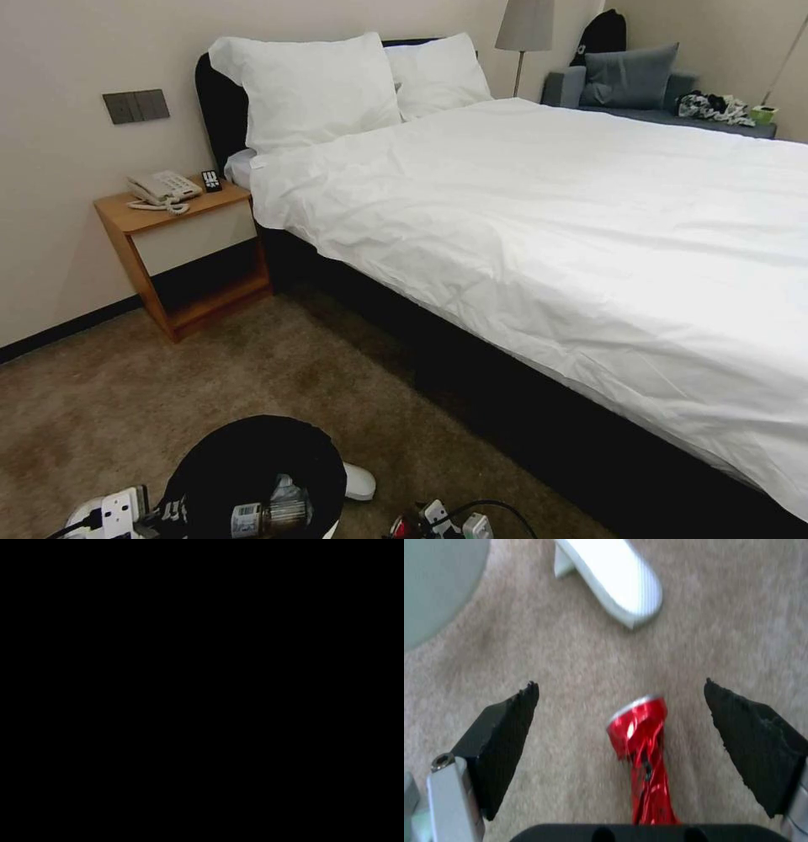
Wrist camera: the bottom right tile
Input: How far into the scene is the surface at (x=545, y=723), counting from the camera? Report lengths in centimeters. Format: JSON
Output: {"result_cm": 22.2}
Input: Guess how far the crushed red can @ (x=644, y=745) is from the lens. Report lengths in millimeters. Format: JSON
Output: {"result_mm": 144}
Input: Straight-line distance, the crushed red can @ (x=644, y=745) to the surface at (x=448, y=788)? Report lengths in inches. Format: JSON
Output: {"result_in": 4.4}
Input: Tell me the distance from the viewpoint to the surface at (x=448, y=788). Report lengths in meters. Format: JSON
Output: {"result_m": 0.061}
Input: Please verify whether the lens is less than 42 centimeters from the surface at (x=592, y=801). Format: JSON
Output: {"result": true}
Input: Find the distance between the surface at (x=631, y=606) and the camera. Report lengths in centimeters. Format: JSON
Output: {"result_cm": 22.7}
